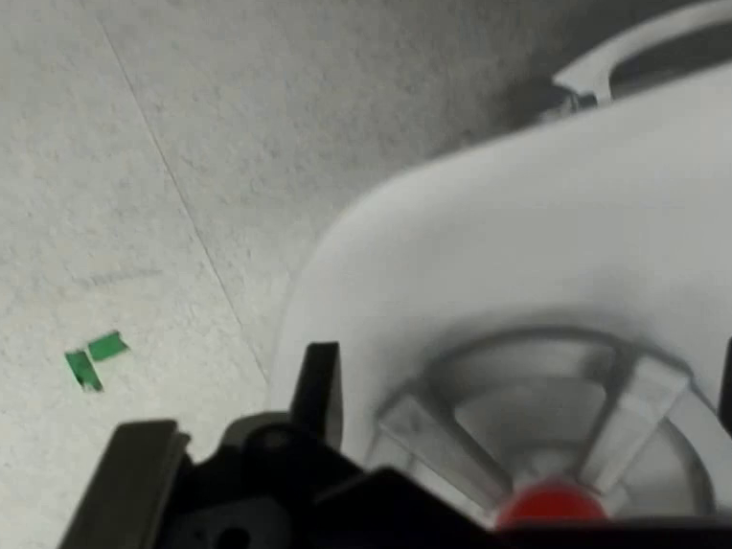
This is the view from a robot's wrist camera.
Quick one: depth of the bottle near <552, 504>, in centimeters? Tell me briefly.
The bottle near <552, 504> has a depth from the camera of 21.3cm.
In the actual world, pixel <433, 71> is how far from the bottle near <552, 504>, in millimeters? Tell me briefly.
distance from pixel <433, 71> to the bottle near <552, 504> is roughly 515mm
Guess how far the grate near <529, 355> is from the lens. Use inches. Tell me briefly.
The grate near <529, 355> has a depth from the camera of 8.7in.
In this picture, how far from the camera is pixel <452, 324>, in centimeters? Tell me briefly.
Relative to the camera, pixel <452, 324> sits at a depth of 23.3cm.
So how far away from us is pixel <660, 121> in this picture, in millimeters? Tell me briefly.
In this image, the depth of pixel <660, 121> is roughly 205mm.
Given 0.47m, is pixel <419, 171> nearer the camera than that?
yes
